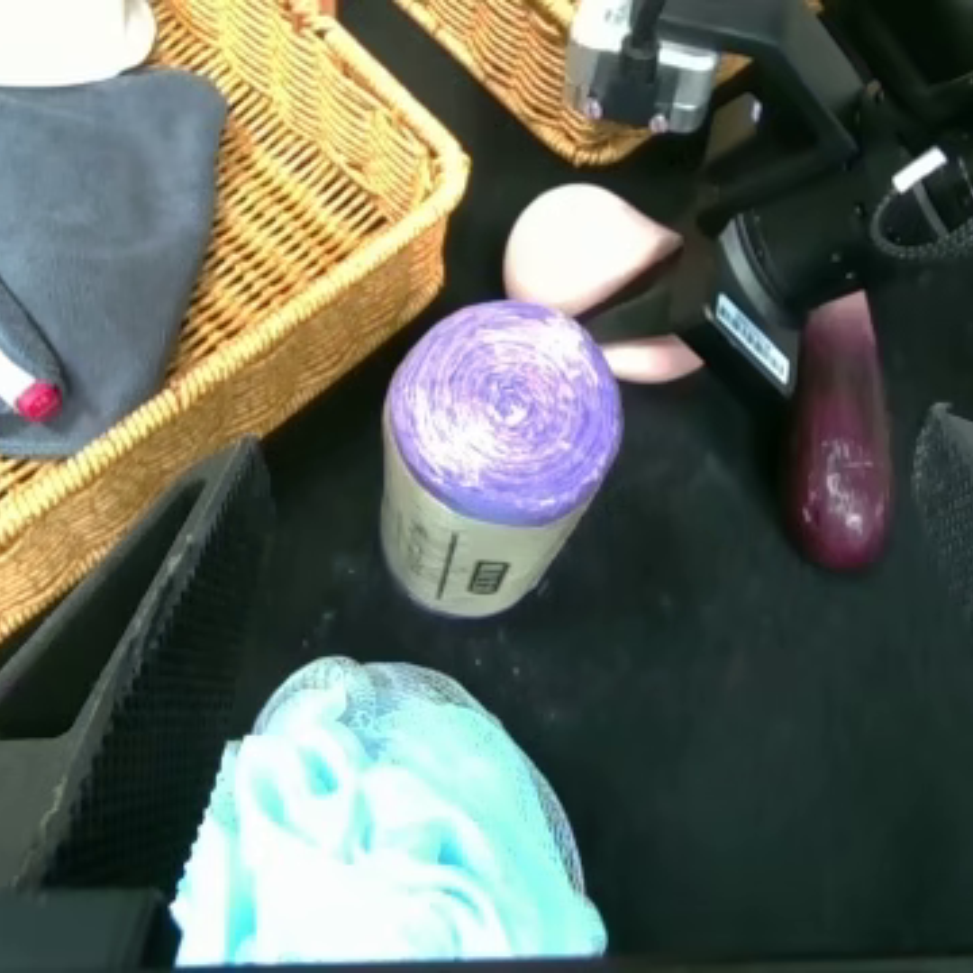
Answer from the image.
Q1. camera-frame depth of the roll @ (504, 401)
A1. About 23 cm.

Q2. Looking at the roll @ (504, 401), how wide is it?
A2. About 6 cm.

